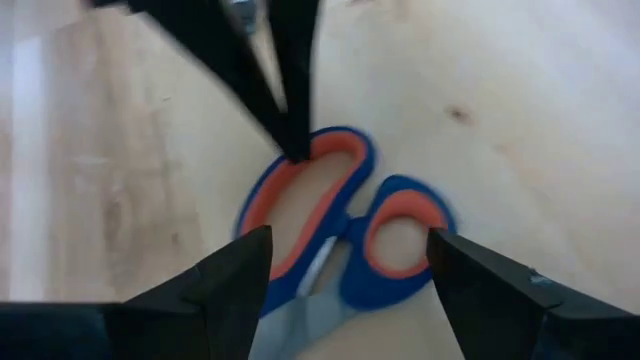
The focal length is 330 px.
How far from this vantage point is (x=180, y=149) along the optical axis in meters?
0.161

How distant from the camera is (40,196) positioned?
0.522 ft

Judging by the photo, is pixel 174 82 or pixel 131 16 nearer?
pixel 174 82

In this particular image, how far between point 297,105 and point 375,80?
6.5 cm

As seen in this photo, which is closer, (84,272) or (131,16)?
(84,272)

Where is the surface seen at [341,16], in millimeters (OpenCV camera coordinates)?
(12, -96, 188)

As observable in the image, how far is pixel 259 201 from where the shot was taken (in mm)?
140

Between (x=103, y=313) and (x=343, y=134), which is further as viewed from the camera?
(x=343, y=134)

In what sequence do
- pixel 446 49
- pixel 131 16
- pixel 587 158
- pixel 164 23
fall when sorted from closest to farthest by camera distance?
pixel 164 23 < pixel 587 158 < pixel 446 49 < pixel 131 16

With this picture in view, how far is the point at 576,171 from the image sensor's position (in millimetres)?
136

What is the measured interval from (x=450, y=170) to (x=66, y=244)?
0.581ft

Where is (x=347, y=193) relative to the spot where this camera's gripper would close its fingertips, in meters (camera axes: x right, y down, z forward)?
(0.001, -0.013, 0.030)

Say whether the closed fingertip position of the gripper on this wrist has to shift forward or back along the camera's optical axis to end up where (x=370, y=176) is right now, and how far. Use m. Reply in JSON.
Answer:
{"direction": "forward", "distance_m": 0.035}

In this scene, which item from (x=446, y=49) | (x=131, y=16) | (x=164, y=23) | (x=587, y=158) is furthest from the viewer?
(x=131, y=16)

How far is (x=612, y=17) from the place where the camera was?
164 millimetres

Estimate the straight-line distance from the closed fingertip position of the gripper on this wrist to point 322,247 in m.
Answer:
0.026

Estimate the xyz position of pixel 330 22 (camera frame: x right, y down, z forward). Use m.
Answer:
(0.005, -0.092, 0.187)

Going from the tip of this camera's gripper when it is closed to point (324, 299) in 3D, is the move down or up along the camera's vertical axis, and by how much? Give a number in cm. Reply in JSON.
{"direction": "down", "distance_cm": 2.7}

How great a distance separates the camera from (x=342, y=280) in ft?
0.415

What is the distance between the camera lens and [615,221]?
12.7cm

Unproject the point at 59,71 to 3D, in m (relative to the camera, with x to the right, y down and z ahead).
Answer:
(-0.159, -0.067, 0.195)

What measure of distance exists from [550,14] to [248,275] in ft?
0.657

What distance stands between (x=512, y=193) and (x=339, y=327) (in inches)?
3.53

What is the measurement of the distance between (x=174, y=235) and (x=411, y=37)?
157mm

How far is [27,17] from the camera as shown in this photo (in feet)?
0.724

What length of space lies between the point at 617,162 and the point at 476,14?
0.101 m

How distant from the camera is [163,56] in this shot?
190 millimetres
